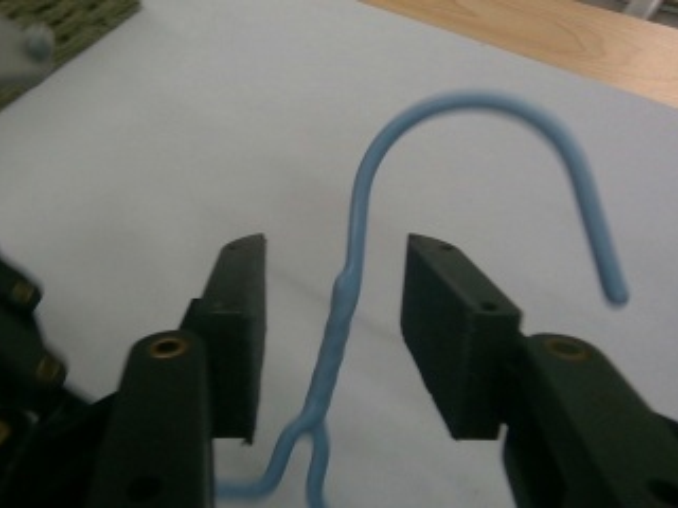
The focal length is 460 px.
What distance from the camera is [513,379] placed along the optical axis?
73 millimetres

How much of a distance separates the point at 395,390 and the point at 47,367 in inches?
4.43

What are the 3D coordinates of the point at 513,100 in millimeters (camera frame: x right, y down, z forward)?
(84, -75, 232)

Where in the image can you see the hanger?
[333, 318]

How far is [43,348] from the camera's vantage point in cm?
9.8

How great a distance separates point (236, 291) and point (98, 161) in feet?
0.581

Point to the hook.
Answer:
(501, 104)

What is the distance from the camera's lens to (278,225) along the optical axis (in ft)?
0.661

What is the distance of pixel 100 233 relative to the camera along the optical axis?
19.8 cm

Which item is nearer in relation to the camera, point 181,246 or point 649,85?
point 181,246

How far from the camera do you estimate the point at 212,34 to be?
269 millimetres

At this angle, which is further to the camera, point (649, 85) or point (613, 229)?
point (649, 85)

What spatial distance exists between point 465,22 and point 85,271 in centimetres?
27.1

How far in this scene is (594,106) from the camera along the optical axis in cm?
23.7

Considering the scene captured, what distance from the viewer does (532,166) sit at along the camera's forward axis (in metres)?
0.219

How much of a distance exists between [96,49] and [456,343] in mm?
282

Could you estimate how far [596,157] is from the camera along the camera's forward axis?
221 millimetres

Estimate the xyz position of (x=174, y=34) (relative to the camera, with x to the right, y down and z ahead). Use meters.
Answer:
(-0.100, -0.133, 0.270)

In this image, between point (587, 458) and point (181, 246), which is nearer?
point (587, 458)
